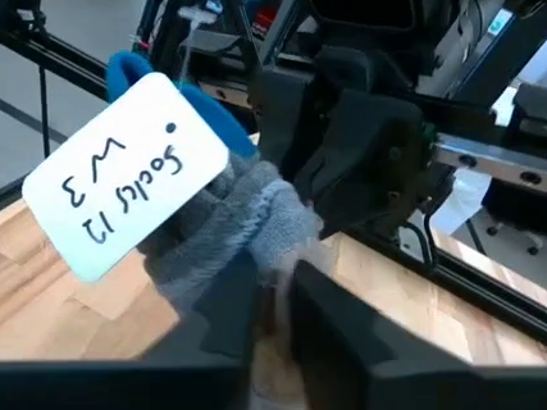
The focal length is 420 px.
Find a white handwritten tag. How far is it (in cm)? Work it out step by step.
Location: (145, 155)
Endpoints: (50, 237), (195, 111)
Span in the image = √((195 - 50)² + (237 - 111)²) = 192 px
Real span ≈ 4.6 cm
Distance from the camera = focal length × real span / span in the image = 420 × 4.6 / 192 = 10.1 cm
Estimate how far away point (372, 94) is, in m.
0.160
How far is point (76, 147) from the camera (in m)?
0.101
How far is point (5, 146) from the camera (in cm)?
163.5
